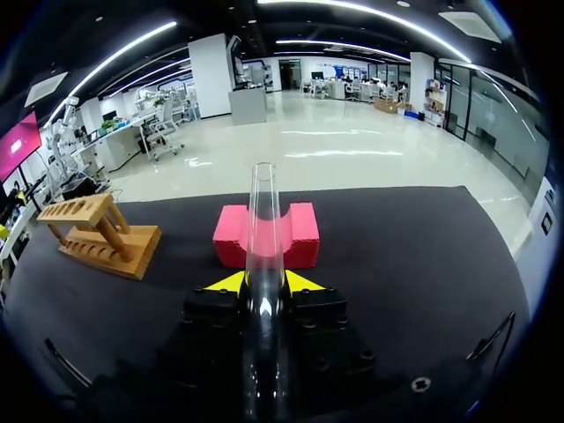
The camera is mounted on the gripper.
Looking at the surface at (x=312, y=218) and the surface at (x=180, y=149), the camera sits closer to the surface at (x=312, y=218).
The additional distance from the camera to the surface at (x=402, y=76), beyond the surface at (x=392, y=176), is 6.5 feet.
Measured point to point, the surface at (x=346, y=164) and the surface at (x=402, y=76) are 17.3 feet apart.
